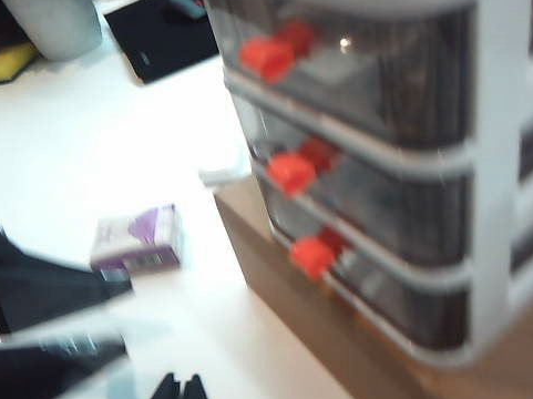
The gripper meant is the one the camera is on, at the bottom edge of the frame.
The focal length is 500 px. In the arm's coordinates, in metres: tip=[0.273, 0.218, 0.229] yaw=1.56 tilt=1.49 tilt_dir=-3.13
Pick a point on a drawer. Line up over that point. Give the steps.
Drawer: pixel (388, 78)
Where the gripper would land: below the picture
Error right in the picture ≈ 0.058 m
Error up in the picture ≈ 0.086 m
Picture right, in the arm's axes = (cos(yaw), sin(yaw)) = (cos(1.56), sin(1.56)) = (0.011, 1.000)
Picture up, in the arm's axes = (-sin(yaw), cos(yaw)) = (-1.000, 0.011)
Move = error right × picture right + error up × picture up = 0.058 × (0.011, 1.000) + 0.086 × (-1.000, 0.011) = (-0.085, 0.059) m
New position = tip + move = (0.273, 0.218) + (-0.085, 0.059) = (0.188, 0.277) m
Length of the move = √((-0.085)² + 0.059²) = 0.103 m
Lined up to begin with (within 0.02 m)? 0.103 ≥ 0.02, so no
